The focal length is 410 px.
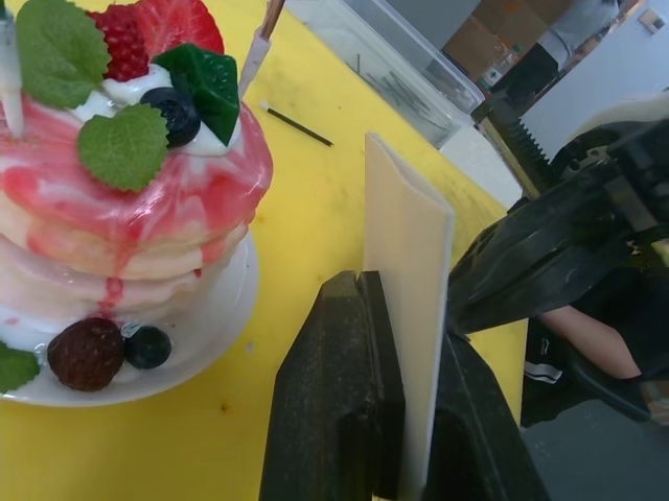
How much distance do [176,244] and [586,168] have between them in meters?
0.131

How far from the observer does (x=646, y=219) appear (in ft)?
0.407

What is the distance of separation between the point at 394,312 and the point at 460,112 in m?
0.405

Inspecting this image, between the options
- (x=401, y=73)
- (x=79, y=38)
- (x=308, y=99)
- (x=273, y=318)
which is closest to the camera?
(x=79, y=38)

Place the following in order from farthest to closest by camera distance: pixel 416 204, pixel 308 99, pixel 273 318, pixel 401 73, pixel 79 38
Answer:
pixel 401 73 > pixel 308 99 > pixel 273 318 > pixel 79 38 > pixel 416 204

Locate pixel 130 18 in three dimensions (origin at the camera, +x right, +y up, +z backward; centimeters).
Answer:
(-4.8, 5.4, -9.7)

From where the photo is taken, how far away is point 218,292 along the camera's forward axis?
0.150 meters

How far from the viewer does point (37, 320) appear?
110 mm

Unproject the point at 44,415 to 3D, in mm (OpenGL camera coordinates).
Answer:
(-78, -46, -110)

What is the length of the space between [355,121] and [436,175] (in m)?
0.087

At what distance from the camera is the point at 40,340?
0.109 meters

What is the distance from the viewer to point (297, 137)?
0.880 feet

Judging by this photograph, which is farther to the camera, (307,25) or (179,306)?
(307,25)

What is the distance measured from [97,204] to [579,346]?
1.014m

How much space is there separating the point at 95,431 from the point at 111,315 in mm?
32

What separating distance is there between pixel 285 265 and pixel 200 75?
0.106 m

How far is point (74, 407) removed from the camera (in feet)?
0.375

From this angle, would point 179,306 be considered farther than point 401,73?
No

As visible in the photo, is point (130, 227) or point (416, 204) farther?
point (130, 227)

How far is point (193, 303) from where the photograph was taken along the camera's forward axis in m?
0.138

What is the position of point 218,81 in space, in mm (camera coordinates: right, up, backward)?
(-28, 40, -102)

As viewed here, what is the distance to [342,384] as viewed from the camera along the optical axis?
0.193ft

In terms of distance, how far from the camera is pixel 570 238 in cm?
12.7
